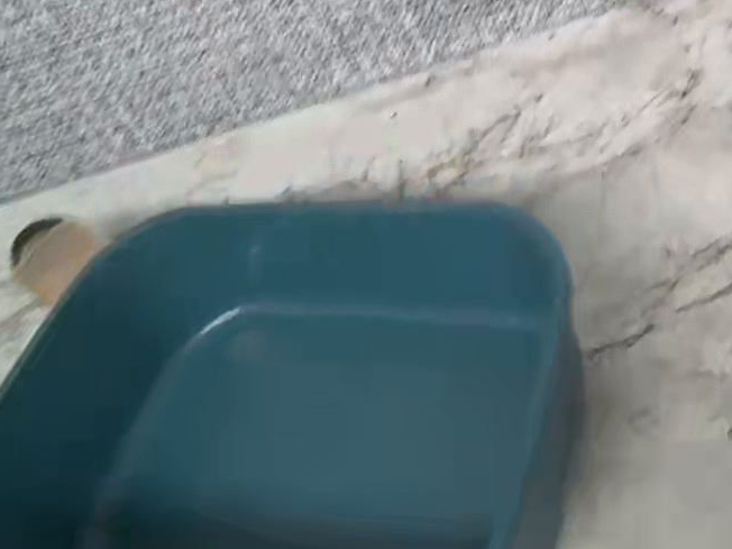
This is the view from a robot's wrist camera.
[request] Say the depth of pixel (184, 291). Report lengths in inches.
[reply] 16.3 inches
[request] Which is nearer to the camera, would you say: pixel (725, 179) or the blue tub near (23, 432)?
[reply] pixel (725, 179)
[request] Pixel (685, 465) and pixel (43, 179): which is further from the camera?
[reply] pixel (43, 179)
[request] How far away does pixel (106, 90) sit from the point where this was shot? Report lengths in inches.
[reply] 22.1 inches
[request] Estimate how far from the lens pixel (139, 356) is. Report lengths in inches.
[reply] 16.4 inches
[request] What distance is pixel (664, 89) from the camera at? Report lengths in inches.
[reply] 14.8 inches
